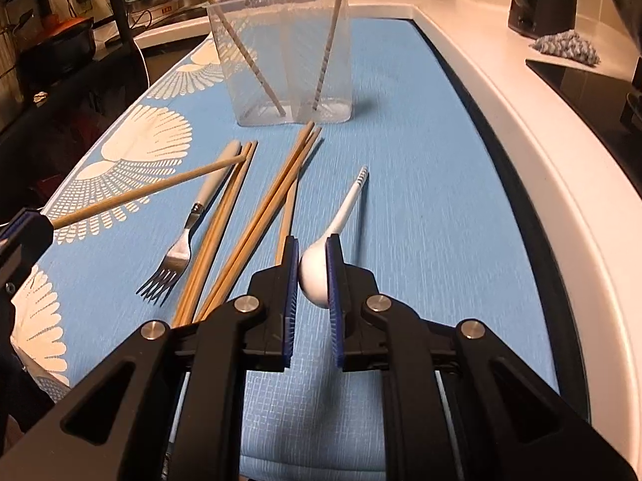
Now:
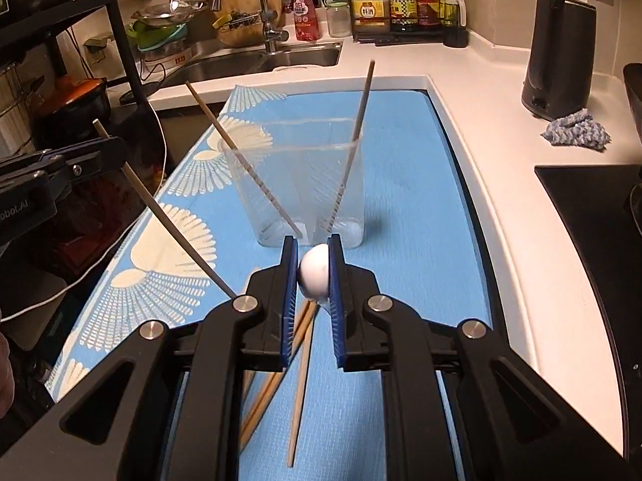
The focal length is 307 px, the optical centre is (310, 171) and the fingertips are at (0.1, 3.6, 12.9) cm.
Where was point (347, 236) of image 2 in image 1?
[335, 114]
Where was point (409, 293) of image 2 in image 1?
[408, 157]
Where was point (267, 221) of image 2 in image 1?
[248, 108]
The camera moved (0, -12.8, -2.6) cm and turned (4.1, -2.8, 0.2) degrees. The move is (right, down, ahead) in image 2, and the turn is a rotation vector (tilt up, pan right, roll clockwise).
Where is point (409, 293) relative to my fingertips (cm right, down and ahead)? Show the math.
Match in image 1: (408, 157)
Lens distortion: too large to triangulate
Depth: about 30.7 cm
Right of the camera: about 10.9 cm
Down from the camera: about 13.4 cm
Offset = (right, down, depth) - fingertips = (10.9, 13.4, 30.7) - (0.1, 3.6, 12.9) = (10.8, 9.8, 17.8) cm
Between the fingers? no
